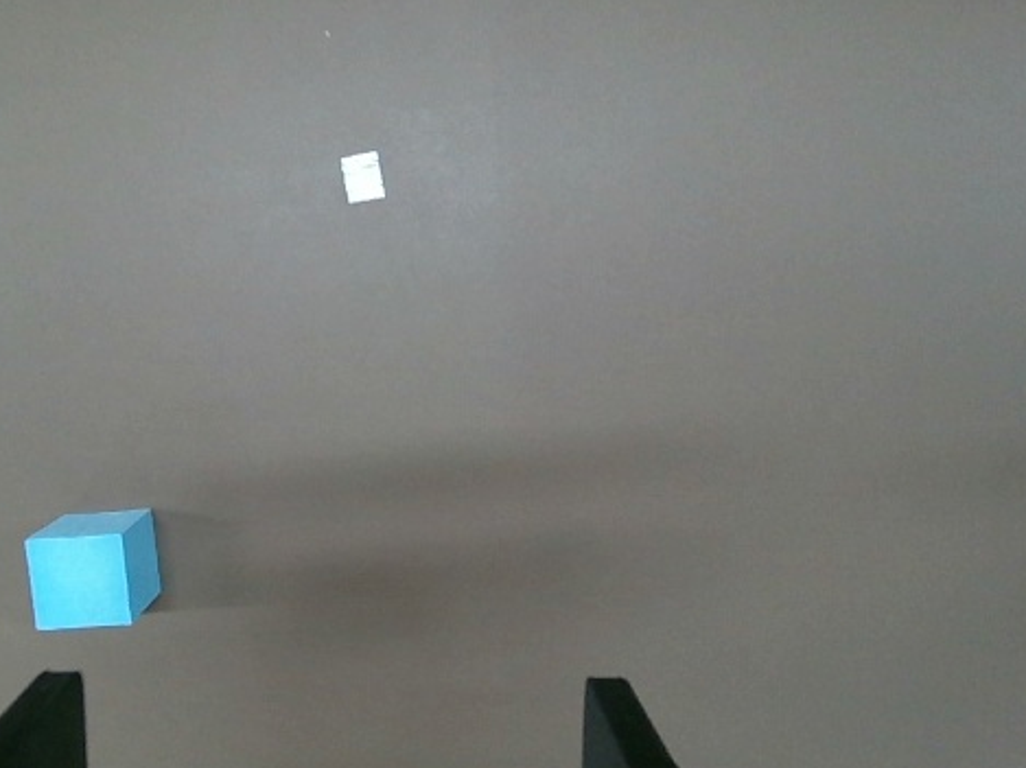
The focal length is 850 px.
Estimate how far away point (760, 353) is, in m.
0.55
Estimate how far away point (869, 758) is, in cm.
58.4
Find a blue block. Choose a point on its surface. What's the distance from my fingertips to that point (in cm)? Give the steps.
Where the fingertips would meet: pixel (338, 693), depth ~ 16.4 cm
Blue block: pixel (95, 576), depth ~ 52.1 cm
Forward = object depth - fingertip depth = 52.1 - 16.4 = 35.7 cm
Right of the fingertips ~ -17.2 cm
Down from the fingertips ~ 6.3 cm
Total distance = sqrt(forward**2 + right**2 + down**2) = sqrt(35.7**2 + (-17.2)**2 + 6.3**2) = 40.1 cm
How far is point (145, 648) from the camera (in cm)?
59.2
